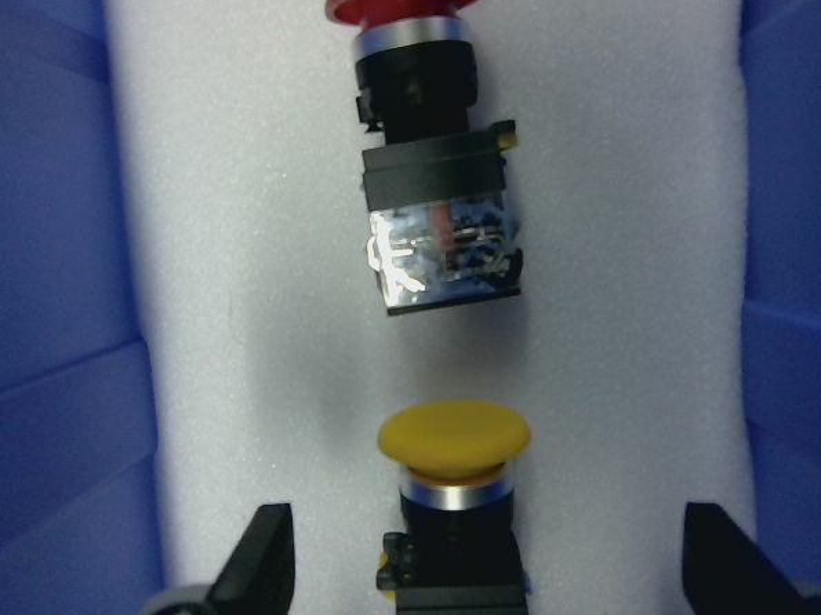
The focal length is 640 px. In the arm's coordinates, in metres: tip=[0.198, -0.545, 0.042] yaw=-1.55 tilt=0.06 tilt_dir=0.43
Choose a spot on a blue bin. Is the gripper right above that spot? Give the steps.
Blue bin: pixel (77, 421)
Where the gripper would land: (494, 515)
Error right in the image: about -0.099 m
Error up in the image: about 0.028 m
Image right, in the arm's axes = (cos(yaw), sin(yaw)) = (cos(-1.55), sin(-1.55)) = (0.021, -1.000)
Image up, in the arm's axes = (-sin(yaw), cos(yaw)) = (1.000, 0.021)
Move = error right * image right + error up * image up = -0.099 * (0.021, -1.000) + 0.028 * (1.000, 0.021) = (0.026, 0.100) m
New position = tip + move = (0.198, -0.545) + (0.026, 0.100) = (0.224, -0.445) m
Length of the move = sqrt(0.026^2 + 0.100^2) = 0.103 m
Lined up (within 0.02 m)? 0.103 >= 0.02, so no
